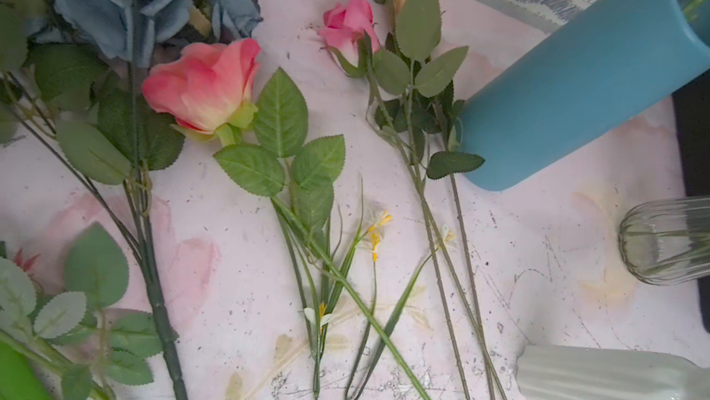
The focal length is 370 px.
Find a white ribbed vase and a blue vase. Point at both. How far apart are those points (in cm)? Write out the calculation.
White ribbed vase: at (664, 395), depth ≈ 26.2 cm
Blue vase: at (627, 53), depth ≈ 23.8 cm
Difference across the image ≈ 21.7 cm
Depth difference = 26.2 − 23.8 = 2.4 cm
Straight-line distance = √(difference across the image² + depth difference²) = √(21.7² + 2.4²) = 21.8 cm
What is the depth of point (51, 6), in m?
0.25
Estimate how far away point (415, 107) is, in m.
0.37
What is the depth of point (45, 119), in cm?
24.9
